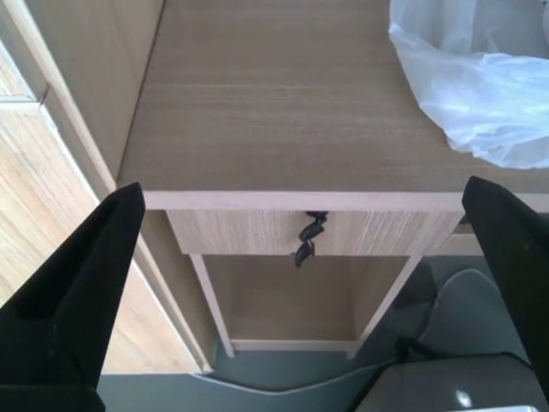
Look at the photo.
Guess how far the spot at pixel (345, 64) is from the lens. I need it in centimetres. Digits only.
44.9

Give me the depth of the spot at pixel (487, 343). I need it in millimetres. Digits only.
971

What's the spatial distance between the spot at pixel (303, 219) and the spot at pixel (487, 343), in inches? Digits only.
30.8

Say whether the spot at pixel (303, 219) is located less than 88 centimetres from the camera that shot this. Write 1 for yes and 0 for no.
1

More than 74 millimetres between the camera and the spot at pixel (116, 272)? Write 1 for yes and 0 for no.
1

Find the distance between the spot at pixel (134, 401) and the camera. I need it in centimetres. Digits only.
90.8

